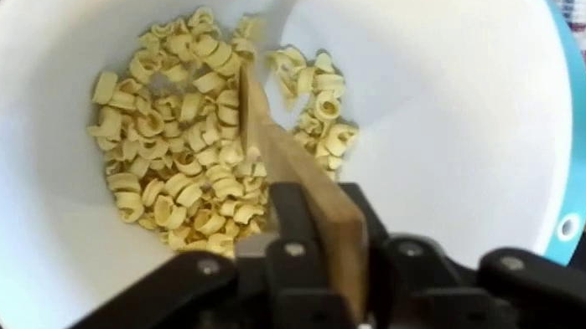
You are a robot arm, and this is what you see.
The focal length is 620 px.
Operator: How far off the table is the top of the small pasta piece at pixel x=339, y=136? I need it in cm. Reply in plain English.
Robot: The top of the small pasta piece at pixel x=339, y=136 is 4.7 cm above the table.
